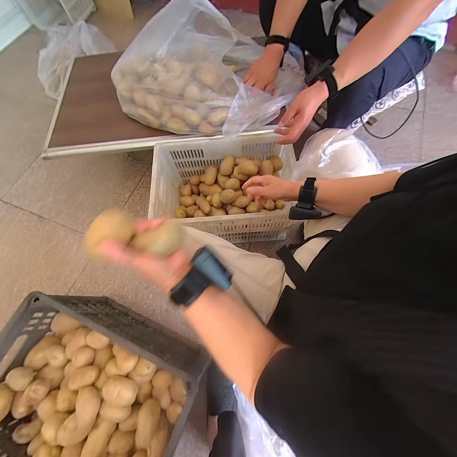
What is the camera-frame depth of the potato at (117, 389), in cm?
45.5
